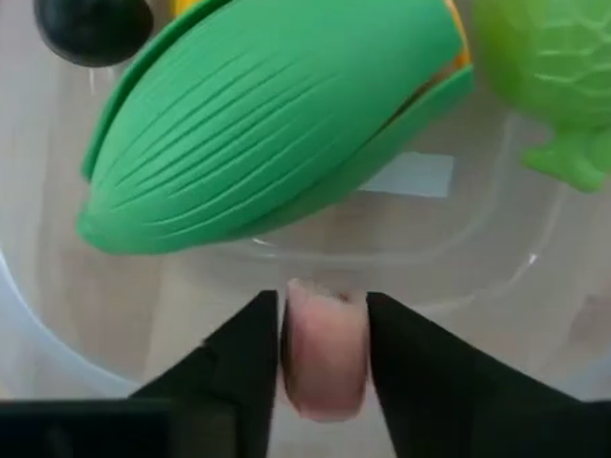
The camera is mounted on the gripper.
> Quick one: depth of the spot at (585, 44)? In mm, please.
It's roughly 84 mm from the lens.
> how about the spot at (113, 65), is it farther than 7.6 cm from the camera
Yes
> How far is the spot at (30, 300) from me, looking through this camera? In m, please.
0.138 m.
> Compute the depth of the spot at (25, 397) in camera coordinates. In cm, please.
I'd say 14.8 cm.
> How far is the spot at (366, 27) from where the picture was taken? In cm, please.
The spot at (366, 27) sits about 7.7 cm away.
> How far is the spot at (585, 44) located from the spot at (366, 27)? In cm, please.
About 4.2 cm, straight-line.
